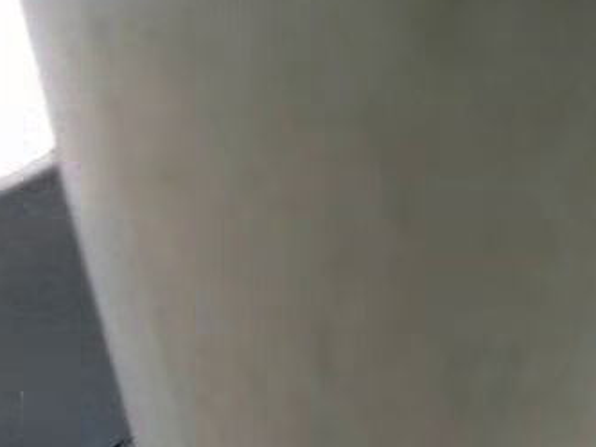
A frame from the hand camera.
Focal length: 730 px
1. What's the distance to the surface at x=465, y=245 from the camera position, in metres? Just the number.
0.04
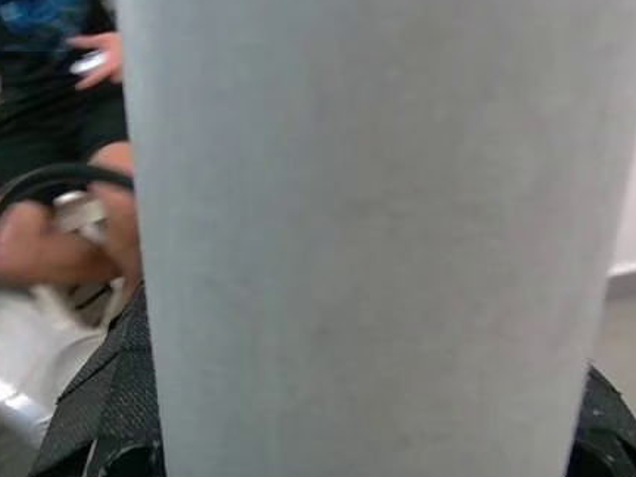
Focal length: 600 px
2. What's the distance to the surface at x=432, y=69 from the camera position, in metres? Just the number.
0.04
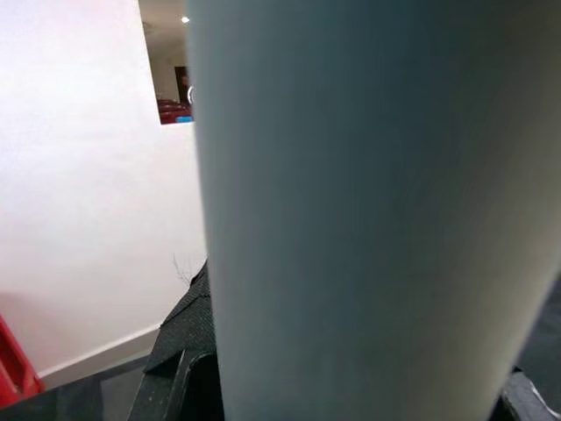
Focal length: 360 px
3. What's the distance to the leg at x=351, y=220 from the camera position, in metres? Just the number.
0.05
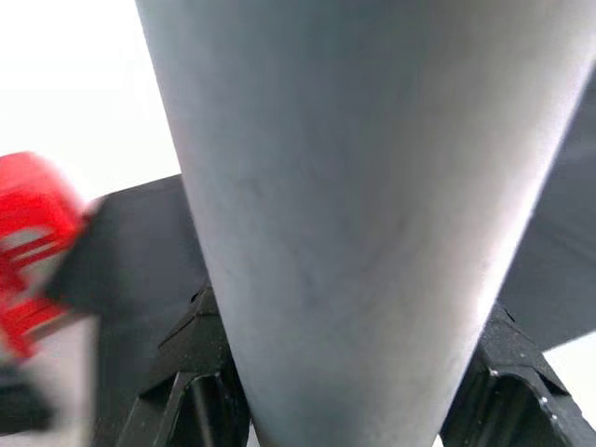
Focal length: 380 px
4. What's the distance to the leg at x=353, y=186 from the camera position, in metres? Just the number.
0.04
